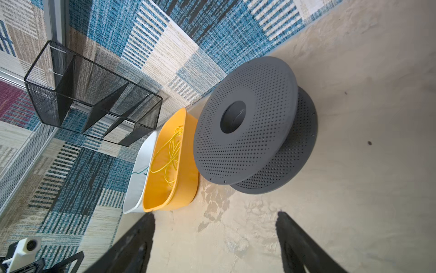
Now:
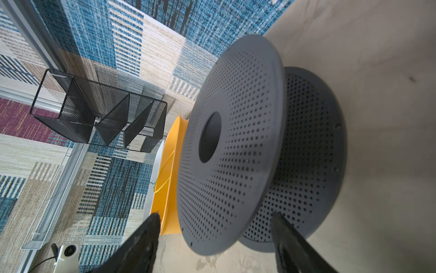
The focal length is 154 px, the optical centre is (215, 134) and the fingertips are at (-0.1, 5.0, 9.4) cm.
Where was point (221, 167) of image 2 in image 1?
[247, 134]
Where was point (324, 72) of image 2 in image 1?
[305, 87]
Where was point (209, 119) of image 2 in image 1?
[229, 106]
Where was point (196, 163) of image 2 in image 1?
[218, 135]
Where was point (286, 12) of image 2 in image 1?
[278, 48]
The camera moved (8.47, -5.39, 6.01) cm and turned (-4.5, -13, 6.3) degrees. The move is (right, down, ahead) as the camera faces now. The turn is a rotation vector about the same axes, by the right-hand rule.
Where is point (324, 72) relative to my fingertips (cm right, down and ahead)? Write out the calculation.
In image 1: (305, 87)
Lens distortion: small
Without the rotation = (305, 87) rotated by (4.5, 13, -6.3) degrees = (356, 49)
Shift in x = 356 − 324 = 32 px
Pixels from centre = 356 − 215 = 141 px
Depth = (focal length × move right − pixels from centre × move ahead) / shift = (154 × 8.47 − 141 × 6.01) / 32 = (1304.38 − 847.41) / 32 = 456.97 / 32 = 14.3 cm
Right of the camera ≈ 10.2 cm
Down from the camera ≈ -5.4 cm
Offset = (right, down, depth) − fingertips = (10.2, -5.4, 14.3) − (-0.1, 5.0, 9.4) = (10.3, -10.4, 4.9) cm
Is that point where the fingertips would close? no
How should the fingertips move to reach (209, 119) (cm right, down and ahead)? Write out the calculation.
In image 1: (229, 106)
Lens distortion: small
Without the rotation = (229, 106) rotated by (4.5, 13, -6.3) degrees = (262, 88)
Shift in x = 262 − 209 = 53 px
Pixels from centre = 262 − 215 = 47 px
Depth = (focal length × move right − pixels from centre × move ahead) / shift = (154 × 8.47 − 47 × 6.01) / 53 = (1304.38 − 282.47) / 53 = 1021.91 / 53 = 19.3 cm
Right of the camera ≈ -0.8 cm
Down from the camera ≈ -1.7 cm
Offset = (right, down, depth) − fingertips = (-0.8, -1.7, 19.3) − (-0.1, 5.0, 9.4) = (-0.7, -6.7, 9.9) cm
Is that point where the fingertips would close? no
